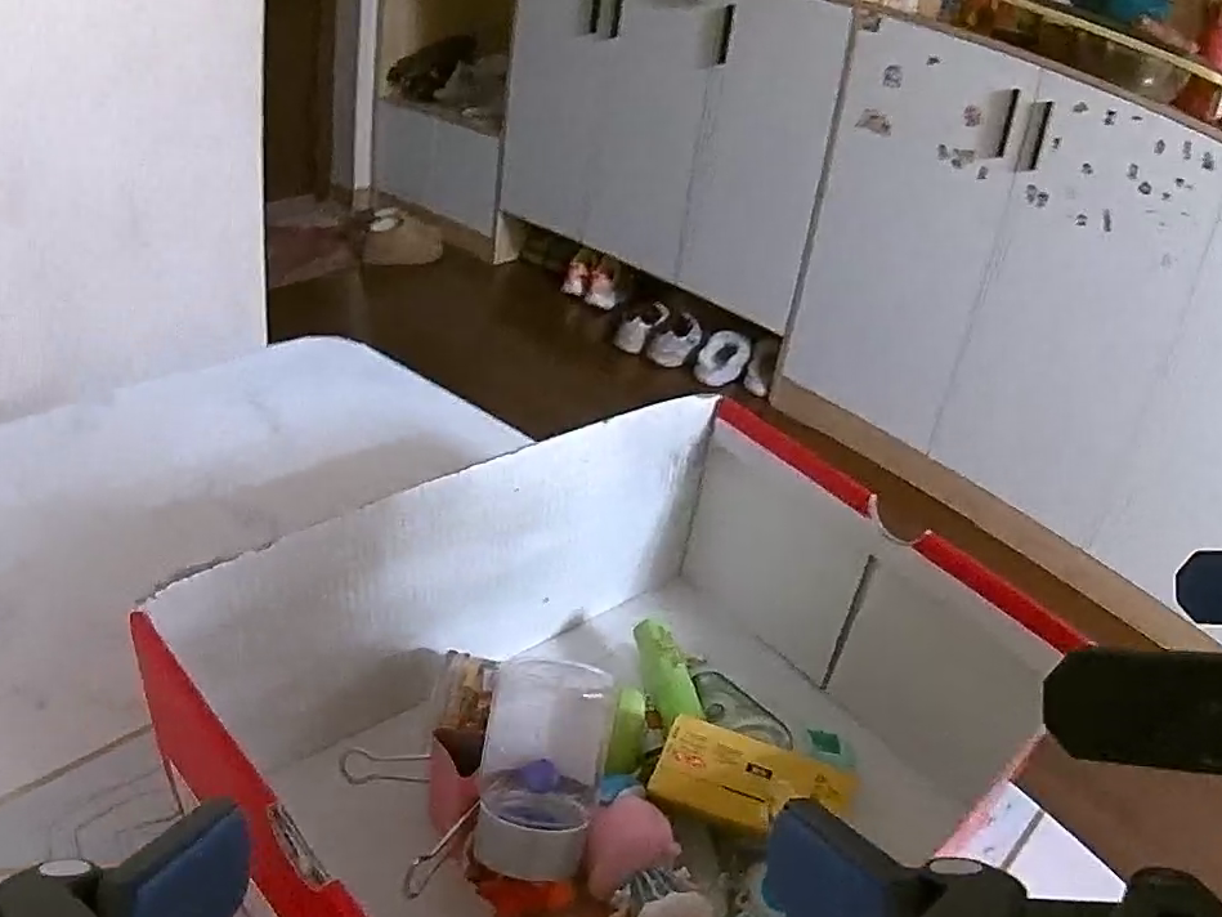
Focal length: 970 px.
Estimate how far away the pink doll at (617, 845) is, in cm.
32.7
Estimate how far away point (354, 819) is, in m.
0.358
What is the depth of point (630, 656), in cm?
44.2
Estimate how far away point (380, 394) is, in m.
0.613
